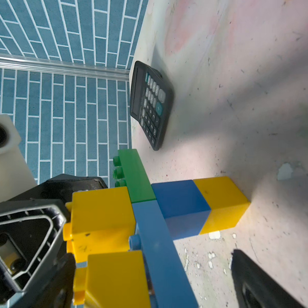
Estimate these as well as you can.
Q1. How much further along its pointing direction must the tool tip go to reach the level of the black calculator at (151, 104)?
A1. around 28.1cm

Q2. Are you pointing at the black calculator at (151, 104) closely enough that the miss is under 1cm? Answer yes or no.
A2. no

